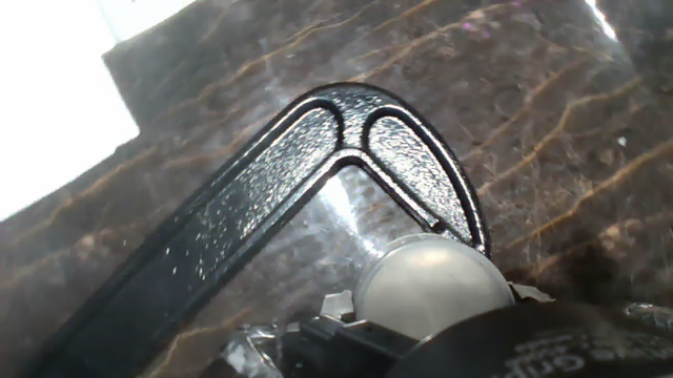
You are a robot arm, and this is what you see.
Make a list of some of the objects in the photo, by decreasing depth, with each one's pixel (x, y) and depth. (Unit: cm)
- white paper sheet: [62, 112], 28.0 cm
- black metal bracket: [179, 268], 26.5 cm

